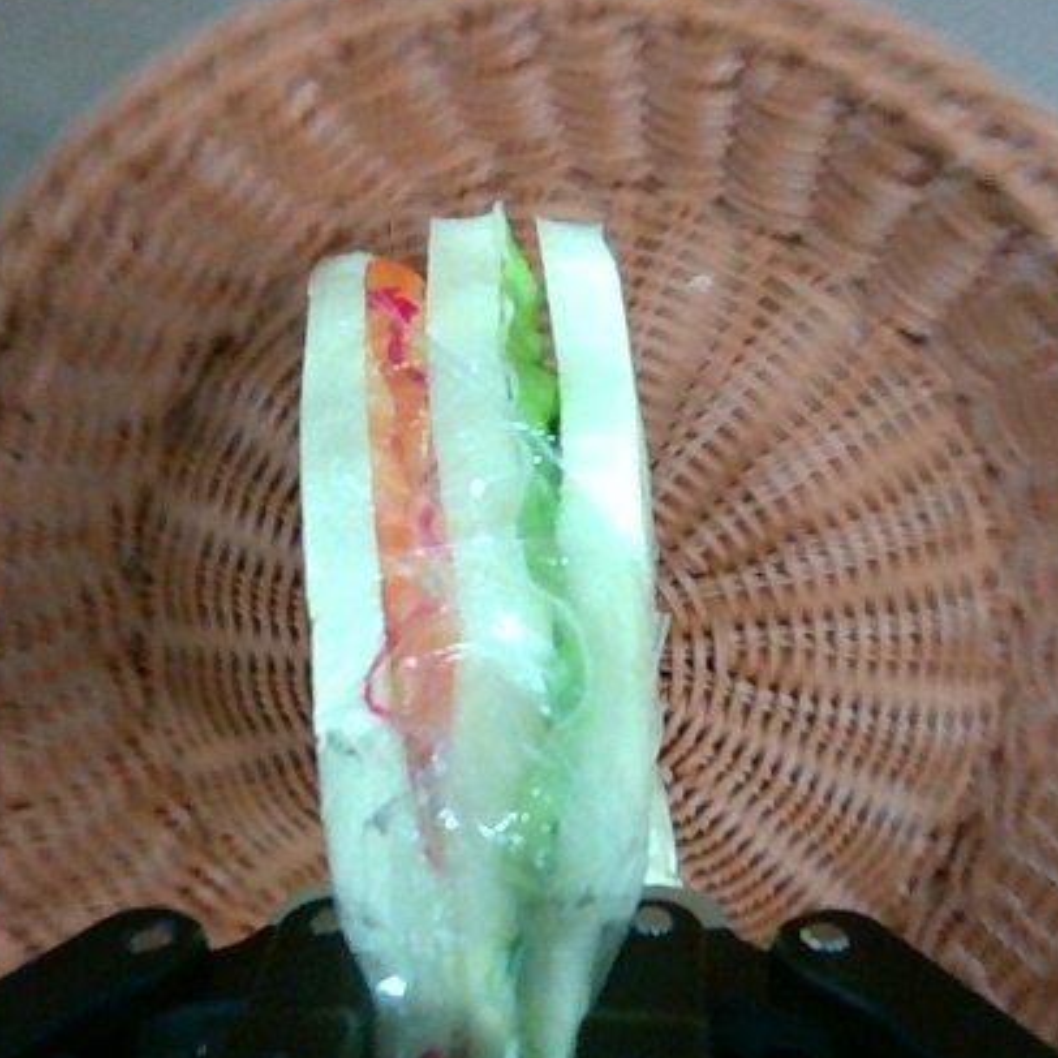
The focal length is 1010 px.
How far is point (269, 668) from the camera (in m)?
0.256
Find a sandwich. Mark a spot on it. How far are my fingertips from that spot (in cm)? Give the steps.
Where the fingertips would meet: pixel (520, 840), depth ≈ 16.3 cm
Sandwich: pixel (472, 660), depth ≈ 11.4 cm
Ahead = object depth - fingertip depth = 11.4 - 16.3 = -4.9 cm
Right of the fingertips ≈ -0.2 cm
Down from the fingertips ≈ -3.6 cm
Total distance = √(ahead² + right² + down²) = √((-4.9)² + (-0.2)² + (-3.6)²) = 6.1 cm
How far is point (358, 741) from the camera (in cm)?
11.2
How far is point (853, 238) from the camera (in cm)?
21.7
